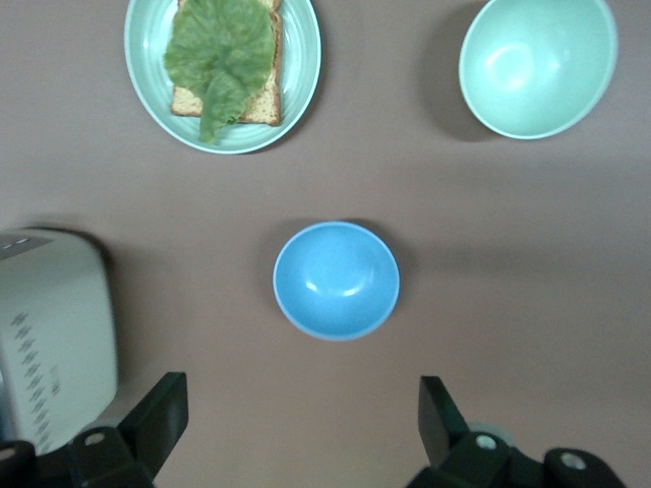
Could you work out how far sideways the hand has to go to line up with the blue bowl located at (x=336, y=271) (centimeters)? No need to be exact.
Right by 2 cm
In the direction the gripper is pointing, how far off is the blue bowl located at (x=336, y=271)?
[A] 62 cm
[B] 31 cm
[B] 31 cm
